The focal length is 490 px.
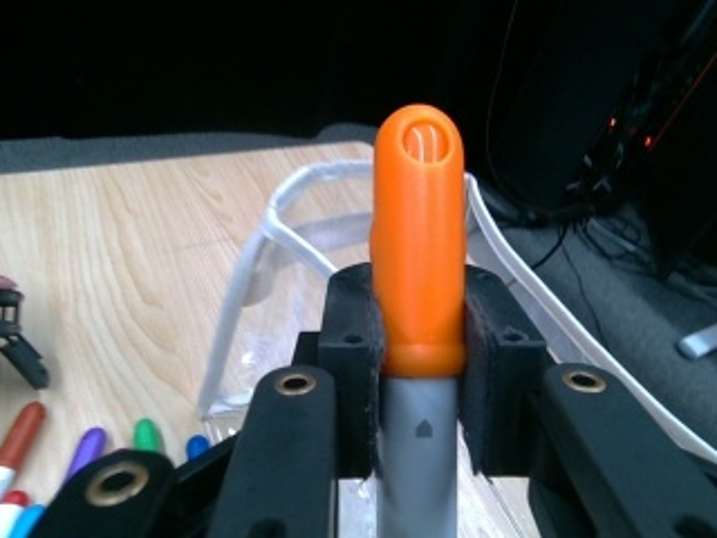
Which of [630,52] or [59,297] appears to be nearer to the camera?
[59,297]

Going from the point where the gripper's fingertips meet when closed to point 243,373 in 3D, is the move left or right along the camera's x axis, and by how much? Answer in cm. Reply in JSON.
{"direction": "left", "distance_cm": 10.6}

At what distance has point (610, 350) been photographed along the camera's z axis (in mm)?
1450

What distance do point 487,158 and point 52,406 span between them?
1607 mm

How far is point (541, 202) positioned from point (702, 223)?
519 millimetres

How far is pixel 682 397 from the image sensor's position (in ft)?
4.501

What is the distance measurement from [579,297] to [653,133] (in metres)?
0.765

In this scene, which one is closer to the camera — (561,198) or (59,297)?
(59,297)

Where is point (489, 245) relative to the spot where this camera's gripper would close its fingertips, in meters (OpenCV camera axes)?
(0.063, -0.022, 0.162)

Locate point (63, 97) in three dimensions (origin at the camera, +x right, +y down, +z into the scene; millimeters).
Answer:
(-675, -393, 1126)

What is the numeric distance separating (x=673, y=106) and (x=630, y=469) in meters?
2.154

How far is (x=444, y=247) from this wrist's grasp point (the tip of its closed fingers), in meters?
0.027

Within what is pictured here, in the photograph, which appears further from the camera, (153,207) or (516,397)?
(153,207)

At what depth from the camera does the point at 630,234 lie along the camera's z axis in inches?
75.61

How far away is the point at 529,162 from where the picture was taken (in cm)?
166.9

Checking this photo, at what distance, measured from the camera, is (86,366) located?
38.0 centimetres

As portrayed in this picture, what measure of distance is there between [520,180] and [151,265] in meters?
1.512

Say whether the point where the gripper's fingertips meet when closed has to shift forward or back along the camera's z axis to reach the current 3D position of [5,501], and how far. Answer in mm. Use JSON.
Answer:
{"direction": "forward", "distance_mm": 184}

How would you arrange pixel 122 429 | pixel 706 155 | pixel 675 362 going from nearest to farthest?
pixel 122 429, pixel 675 362, pixel 706 155

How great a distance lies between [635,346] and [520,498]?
1.323 m

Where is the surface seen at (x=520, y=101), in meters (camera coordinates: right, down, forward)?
(0.527, -0.541, 1.563)

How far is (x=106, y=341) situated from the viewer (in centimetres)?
39.9

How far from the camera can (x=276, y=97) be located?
4.253 ft

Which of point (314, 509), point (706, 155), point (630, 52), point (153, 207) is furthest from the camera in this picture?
point (706, 155)

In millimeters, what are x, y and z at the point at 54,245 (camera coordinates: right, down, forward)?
(-283, -22, 458)

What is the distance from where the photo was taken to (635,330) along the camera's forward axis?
60.08 inches

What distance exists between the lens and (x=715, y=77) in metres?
1.635
